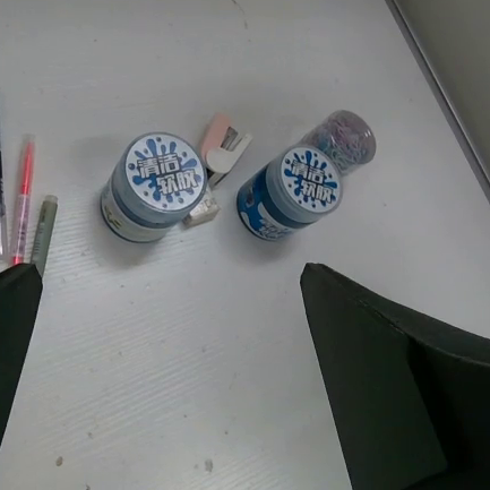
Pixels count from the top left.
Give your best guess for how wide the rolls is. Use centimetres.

6.2 cm.

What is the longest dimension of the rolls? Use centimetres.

8.9 cm.

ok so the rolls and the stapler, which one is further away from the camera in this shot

The stapler.

